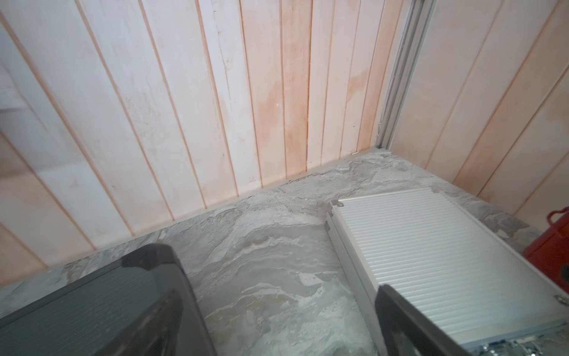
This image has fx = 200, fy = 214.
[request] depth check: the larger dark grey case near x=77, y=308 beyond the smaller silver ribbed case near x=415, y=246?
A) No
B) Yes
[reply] A)
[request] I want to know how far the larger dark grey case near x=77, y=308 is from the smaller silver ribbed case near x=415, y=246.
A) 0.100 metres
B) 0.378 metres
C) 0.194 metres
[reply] B)
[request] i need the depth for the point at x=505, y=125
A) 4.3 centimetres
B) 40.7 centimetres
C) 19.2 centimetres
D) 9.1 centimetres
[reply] B)
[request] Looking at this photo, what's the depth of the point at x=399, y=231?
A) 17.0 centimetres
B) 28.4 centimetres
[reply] B)
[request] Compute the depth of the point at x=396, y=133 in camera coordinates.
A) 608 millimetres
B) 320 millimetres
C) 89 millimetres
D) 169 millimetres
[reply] A)
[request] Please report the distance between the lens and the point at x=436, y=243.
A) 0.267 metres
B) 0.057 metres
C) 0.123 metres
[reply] A)
